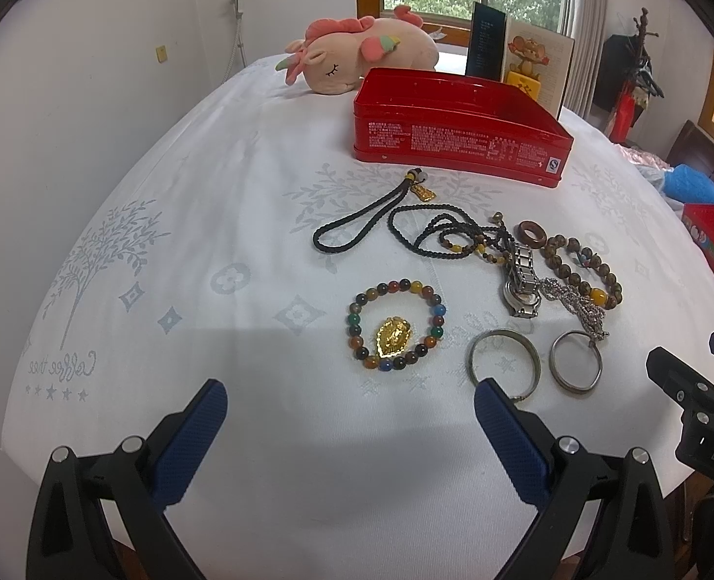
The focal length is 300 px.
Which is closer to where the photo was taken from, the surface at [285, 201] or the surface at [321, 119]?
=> The nearer one is the surface at [285, 201].
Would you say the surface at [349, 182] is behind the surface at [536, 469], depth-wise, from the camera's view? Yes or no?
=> yes
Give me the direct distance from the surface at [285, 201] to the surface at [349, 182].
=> Roughly 6.5cm.
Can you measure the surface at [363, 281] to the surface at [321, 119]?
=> roughly 31.5cm
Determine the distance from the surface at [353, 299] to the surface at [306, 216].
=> Looks like 9.7cm.
